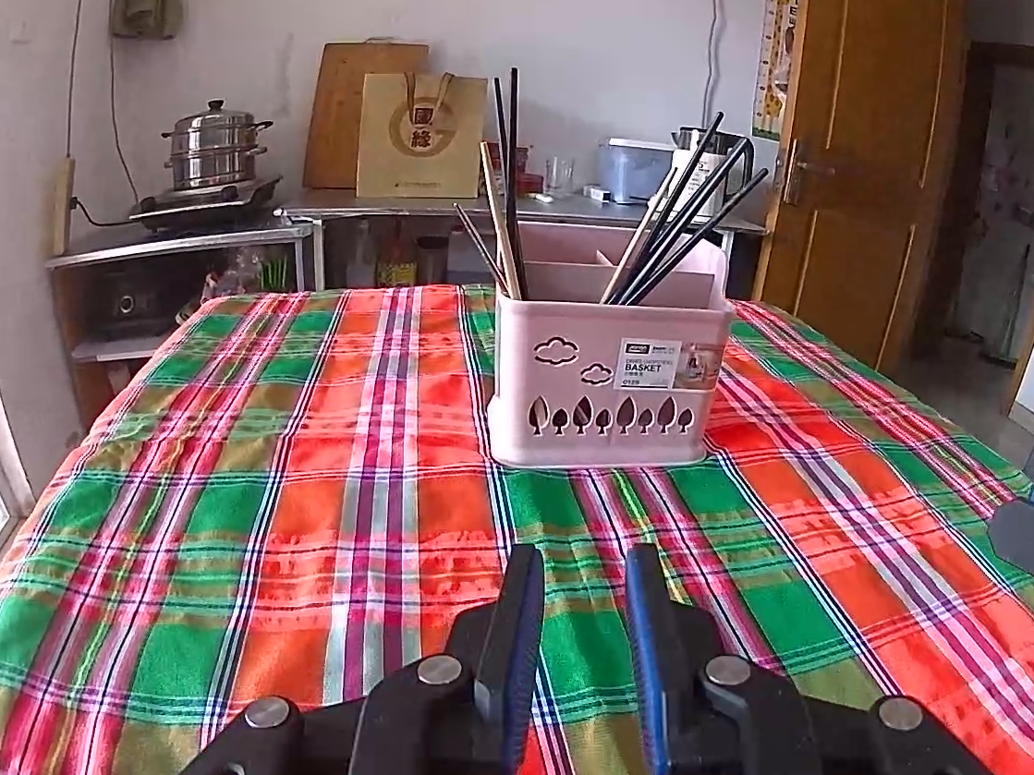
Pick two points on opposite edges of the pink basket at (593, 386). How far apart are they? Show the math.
Actual size ≈ 14.1 cm
Opposite edges: (496, 342), (721, 359)
Apparent size = sqrt((721 - 496)^2 + (359 - 342)^2) = 226 px
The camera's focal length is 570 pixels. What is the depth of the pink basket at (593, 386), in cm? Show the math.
Depth = focal length * actual size / apparent size = 570 * 14.1 / 226 = 35.6 cm
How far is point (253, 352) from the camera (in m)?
0.464
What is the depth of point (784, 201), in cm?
138.3
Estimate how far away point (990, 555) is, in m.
0.310
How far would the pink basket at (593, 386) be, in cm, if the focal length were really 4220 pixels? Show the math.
Depth = focal length * actual size / apparent size = 4220 * 14.1 / 226 = 263.3 cm
